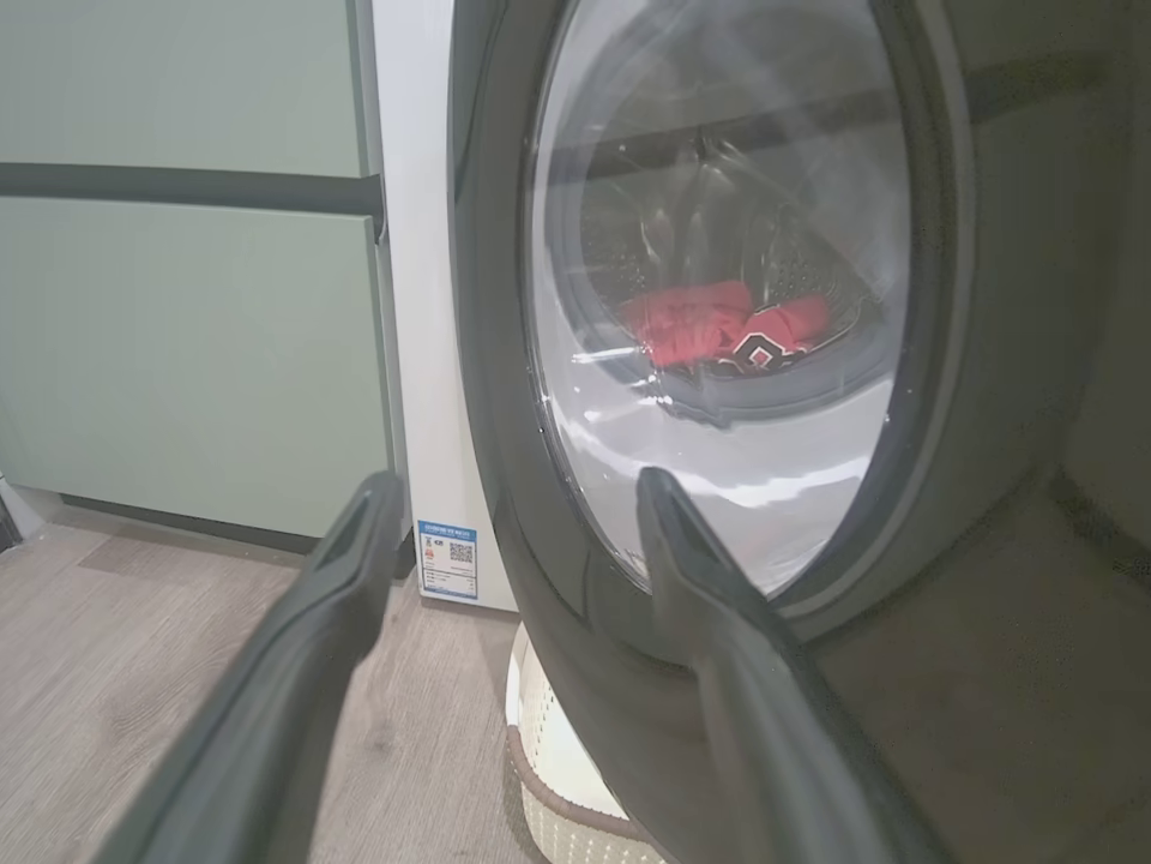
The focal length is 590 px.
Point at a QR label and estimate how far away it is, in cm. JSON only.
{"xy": [447, 561], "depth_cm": 70.2}
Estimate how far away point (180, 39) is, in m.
0.464
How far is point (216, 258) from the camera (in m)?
0.565
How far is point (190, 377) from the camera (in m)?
0.644
